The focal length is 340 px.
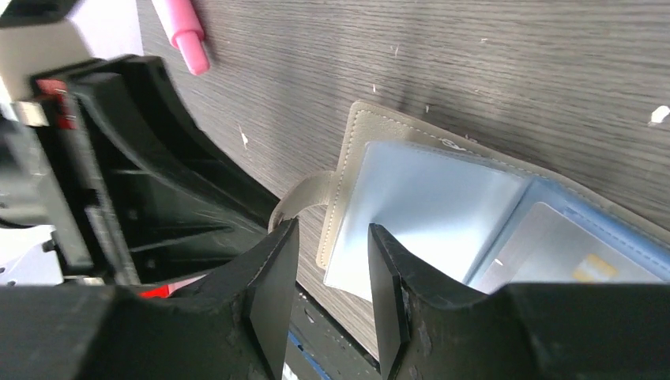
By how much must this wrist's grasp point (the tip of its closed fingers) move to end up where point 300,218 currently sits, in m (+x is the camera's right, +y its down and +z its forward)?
(-0.025, 0.004, 0.116)

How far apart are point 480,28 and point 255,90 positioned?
0.19 meters

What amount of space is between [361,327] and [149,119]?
18.5 centimetres

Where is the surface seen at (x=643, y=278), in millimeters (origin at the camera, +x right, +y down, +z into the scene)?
(89, 25, 98)

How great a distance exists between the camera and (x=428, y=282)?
0.08 meters

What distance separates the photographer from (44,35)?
0.450 ft

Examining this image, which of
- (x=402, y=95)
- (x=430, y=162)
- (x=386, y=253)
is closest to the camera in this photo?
(x=386, y=253)

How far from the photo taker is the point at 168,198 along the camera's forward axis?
0.16m

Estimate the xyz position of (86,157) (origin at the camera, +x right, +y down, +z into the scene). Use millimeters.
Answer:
(-99, -14, 134)

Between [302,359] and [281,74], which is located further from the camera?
[302,359]

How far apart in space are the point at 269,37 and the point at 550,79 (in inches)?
7.42

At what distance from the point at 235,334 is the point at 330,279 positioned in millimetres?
113

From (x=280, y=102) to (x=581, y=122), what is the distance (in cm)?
18.8

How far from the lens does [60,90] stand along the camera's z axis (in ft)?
0.42

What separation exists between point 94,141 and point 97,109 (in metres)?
0.01

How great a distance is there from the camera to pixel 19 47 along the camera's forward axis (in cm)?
12.8

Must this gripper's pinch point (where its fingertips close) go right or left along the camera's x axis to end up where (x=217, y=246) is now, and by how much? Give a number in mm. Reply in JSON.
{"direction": "left", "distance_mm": 59}

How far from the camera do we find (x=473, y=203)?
12.9 cm

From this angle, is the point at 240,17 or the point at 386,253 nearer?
the point at 386,253

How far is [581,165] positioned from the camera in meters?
0.12

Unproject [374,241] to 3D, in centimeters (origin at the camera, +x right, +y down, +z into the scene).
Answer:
(1.3, 1.7, 11.9)

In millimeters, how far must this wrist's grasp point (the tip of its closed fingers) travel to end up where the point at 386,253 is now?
50

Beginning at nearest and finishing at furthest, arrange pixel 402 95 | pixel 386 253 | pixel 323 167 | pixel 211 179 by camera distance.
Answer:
pixel 386 253, pixel 402 95, pixel 211 179, pixel 323 167

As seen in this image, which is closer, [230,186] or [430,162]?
[430,162]

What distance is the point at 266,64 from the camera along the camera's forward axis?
0.25m

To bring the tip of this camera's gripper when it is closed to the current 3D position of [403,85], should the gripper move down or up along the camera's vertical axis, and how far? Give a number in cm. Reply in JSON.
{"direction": "up", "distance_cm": 6.8}

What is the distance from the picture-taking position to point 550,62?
0.383 feet
